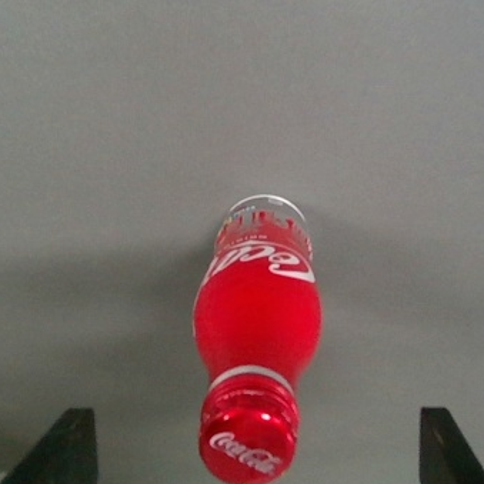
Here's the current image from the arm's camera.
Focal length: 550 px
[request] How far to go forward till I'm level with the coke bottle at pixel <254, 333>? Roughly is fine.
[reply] 4 cm or so.
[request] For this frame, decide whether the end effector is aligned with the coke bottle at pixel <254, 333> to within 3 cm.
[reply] Yes
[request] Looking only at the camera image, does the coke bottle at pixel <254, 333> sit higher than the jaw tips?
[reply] Yes.
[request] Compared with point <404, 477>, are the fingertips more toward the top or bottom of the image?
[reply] The fingertips are closer to the top edge than point <404, 477>.
